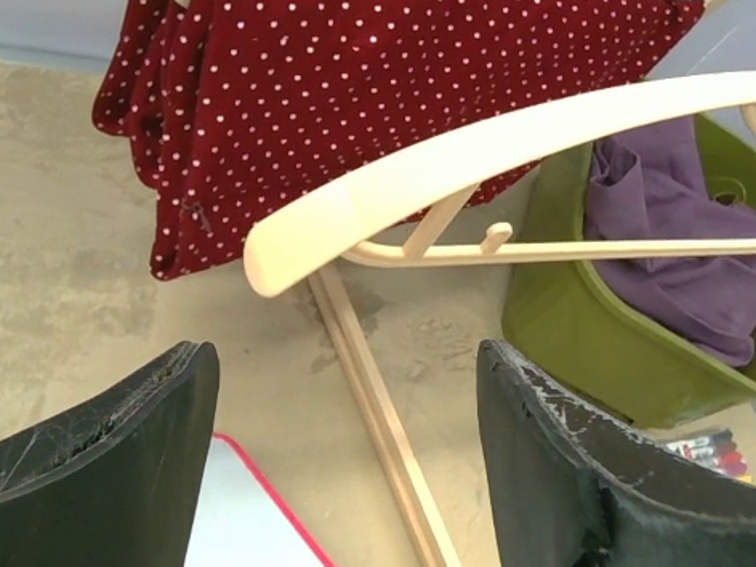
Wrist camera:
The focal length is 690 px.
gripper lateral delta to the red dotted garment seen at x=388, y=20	11 mm to the right
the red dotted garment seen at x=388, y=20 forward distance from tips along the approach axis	261 mm
